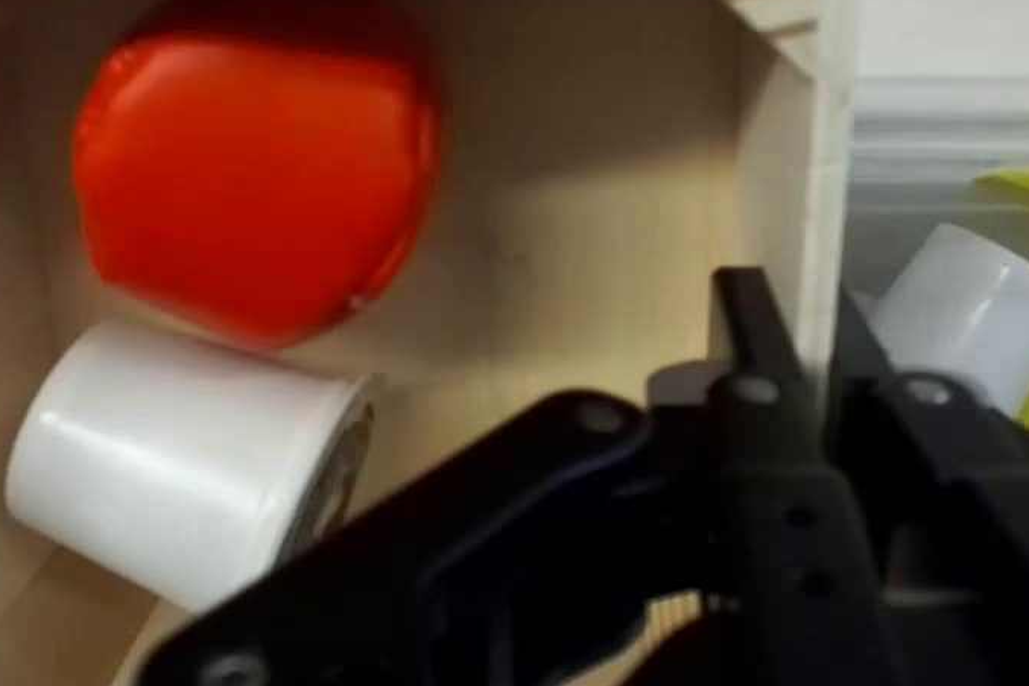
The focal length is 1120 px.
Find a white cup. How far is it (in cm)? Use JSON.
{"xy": [187, 455], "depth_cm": 15.6}
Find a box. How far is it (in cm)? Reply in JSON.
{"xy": [646, 57], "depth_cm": 18.0}
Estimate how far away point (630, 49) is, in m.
0.18
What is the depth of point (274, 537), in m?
0.15
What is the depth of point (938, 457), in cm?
11.2
